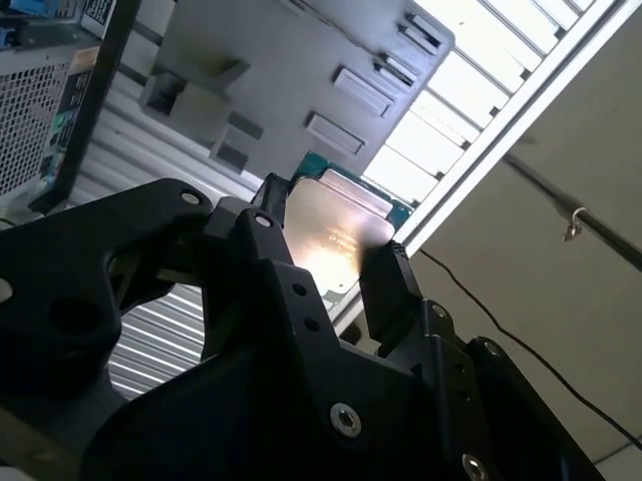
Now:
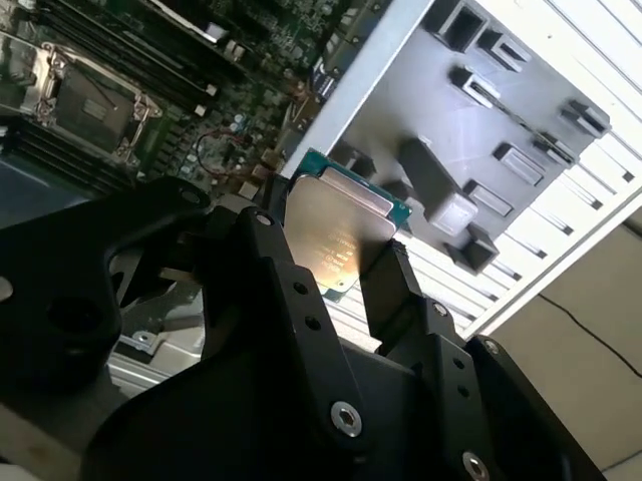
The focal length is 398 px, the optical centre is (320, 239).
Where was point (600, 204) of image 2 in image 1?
[469, 145]
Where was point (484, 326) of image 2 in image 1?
hidden
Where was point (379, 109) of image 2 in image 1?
[192, 26]
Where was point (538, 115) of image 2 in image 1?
[373, 33]
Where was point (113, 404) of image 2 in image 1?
on the gripper
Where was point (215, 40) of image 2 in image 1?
out of view
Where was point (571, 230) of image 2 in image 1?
[442, 176]
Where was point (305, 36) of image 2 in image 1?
out of view
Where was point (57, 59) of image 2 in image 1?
out of view
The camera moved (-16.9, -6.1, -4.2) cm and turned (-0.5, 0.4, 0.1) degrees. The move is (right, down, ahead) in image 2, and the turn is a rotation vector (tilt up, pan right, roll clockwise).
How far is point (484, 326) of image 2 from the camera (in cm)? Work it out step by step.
Same point in image 1: hidden, so can't triangulate
Depth ~ 53.5 cm
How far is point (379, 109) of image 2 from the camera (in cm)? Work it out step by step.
Same point in image 1: (192, 26)
Lens distortion: small
Corrected for the turn = (192, 26) rotated by (0.5, -0.4, -0.1) degrees = (188, 21)
Parallax in x = 188 - 379 = -191 px
Pixels from centre = 188 - 320 = -132 px
Depth = (focal length * move right - pixels from centre * move ahead) / parallax = (398 * (-16.9) - (-132) * (-4.2)) / (-191) = (-6726.2 - 554.4) / (-191) = -7280.6 / (-191) = 38.1 cm
